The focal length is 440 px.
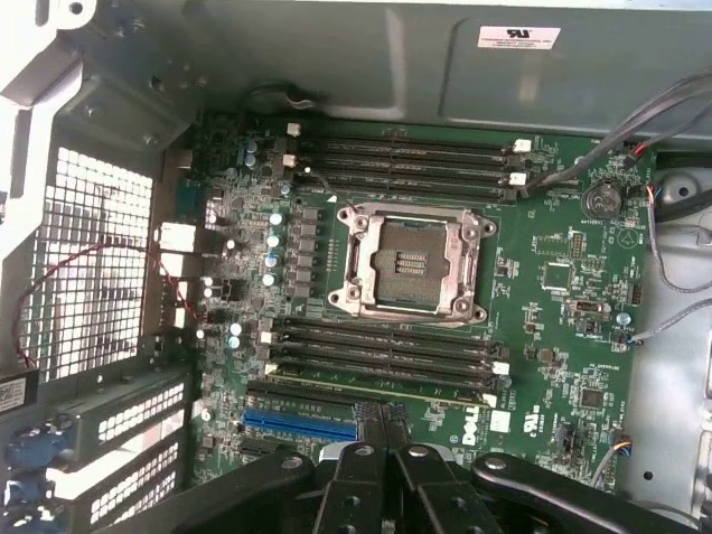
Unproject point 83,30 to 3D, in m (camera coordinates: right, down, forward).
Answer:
(-0.104, -0.090, 0.166)

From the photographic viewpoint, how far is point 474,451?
11.18 inches

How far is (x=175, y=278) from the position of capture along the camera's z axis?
294 mm

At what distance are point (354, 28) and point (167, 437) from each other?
0.866 feet

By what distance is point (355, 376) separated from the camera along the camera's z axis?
29.3 cm

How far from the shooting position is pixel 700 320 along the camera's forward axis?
27.9 centimetres

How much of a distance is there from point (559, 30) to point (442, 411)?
221 millimetres

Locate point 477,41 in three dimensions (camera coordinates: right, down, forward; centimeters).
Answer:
(5.1, -9.5, 18.7)

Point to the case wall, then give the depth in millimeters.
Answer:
(367, 65), 225 millimeters

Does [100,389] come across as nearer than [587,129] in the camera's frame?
Yes

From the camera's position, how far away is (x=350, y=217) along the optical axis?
29.5 centimetres

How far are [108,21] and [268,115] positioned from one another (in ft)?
0.44

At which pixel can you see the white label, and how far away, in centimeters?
[518,37], 17.9 centimeters

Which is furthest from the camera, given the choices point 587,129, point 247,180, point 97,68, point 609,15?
point 247,180

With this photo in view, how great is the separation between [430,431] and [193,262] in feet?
0.64

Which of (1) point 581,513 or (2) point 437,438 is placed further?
(2) point 437,438

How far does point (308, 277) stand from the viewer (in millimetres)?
292

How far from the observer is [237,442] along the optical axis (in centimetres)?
30.6

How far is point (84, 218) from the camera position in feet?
0.72
